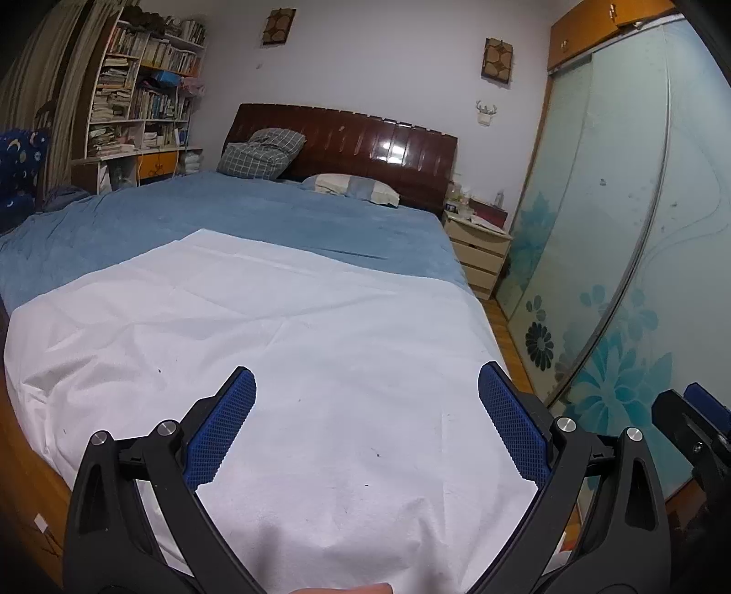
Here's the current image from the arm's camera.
**Question:** Depth reading at the blue-covered bed at pixel column 229, row 215?
**Answer:** 85.1 cm

**Question:** Depth reading at the surface at column 362, row 191?
**Answer:** 158.0 cm

**Question:** Depth reading at the white creased cloth sheet at pixel column 274, row 329?
**Answer:** 37.9 cm

**Question:** Depth reading at the surface at column 308, row 424?
**Answer:** 24.0 cm

**Question:** Depth reading at the surface at column 556, row 163?
**Answer:** 127.8 cm

**Question:** Depth reading at the surface at column 267, row 446?
**Answer:** 20.3 cm

**Question:** How far away from the viewer does the surface at column 504, row 129 sit?
**Answer:** 156.5 cm

**Question:** For the log: distance between the blue-covered bed at pixel column 229, row 215 and the white creased cloth sheet at pixel column 274, row 329?
**Answer:** 66.1 cm

